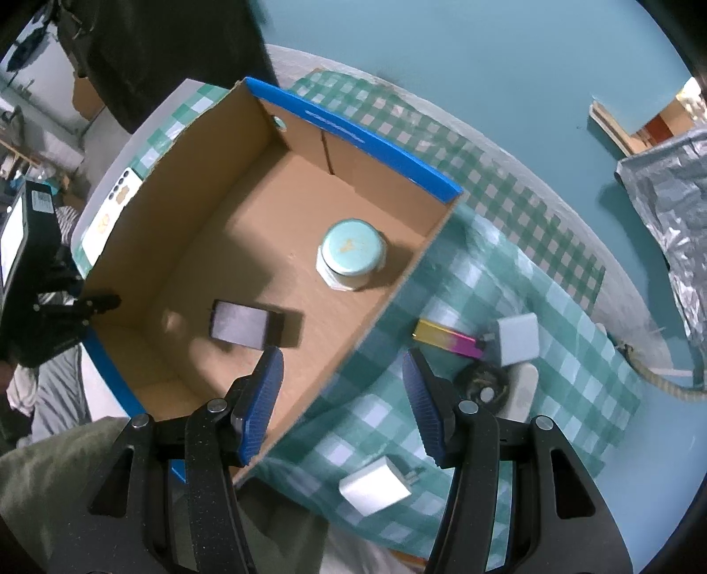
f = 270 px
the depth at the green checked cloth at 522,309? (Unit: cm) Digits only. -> 25.4
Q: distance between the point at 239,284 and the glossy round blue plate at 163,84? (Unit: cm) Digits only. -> no glossy round blue plate visible
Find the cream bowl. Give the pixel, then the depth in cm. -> no cream bowl in this image
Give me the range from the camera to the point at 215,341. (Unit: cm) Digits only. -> 26.9
